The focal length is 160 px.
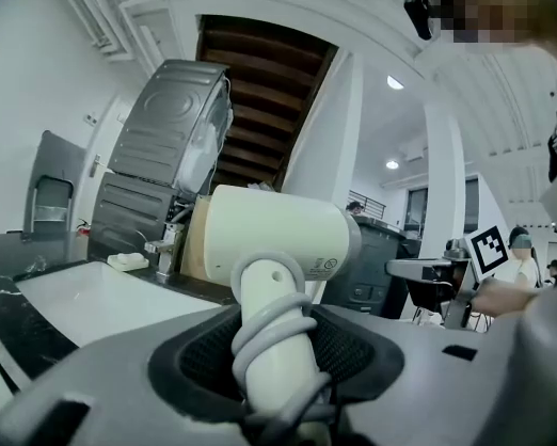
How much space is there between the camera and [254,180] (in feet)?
7.986

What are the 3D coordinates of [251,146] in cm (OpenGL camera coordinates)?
(-36.4, 103.1, -203.7)

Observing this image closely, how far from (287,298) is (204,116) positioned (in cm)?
105.2

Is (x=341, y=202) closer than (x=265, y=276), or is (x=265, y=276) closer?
(x=265, y=276)

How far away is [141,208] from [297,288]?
94.6cm

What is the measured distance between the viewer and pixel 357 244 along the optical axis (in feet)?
0.419

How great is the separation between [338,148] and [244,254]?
3.257 ft

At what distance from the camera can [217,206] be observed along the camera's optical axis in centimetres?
10.9

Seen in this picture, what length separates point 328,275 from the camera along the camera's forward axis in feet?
0.419

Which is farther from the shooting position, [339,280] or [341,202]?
[339,280]

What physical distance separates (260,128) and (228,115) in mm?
732

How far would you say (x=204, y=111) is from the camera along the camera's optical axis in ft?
2.542

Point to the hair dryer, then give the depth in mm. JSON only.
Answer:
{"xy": [275, 238], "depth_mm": 113}

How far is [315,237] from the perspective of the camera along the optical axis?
0.118 metres

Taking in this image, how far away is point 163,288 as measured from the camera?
38.6cm

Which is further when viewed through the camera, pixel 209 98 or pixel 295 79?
pixel 295 79

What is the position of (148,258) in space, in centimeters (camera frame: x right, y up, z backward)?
(-45.2, -12.3, -46.3)

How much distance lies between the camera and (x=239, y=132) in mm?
1864
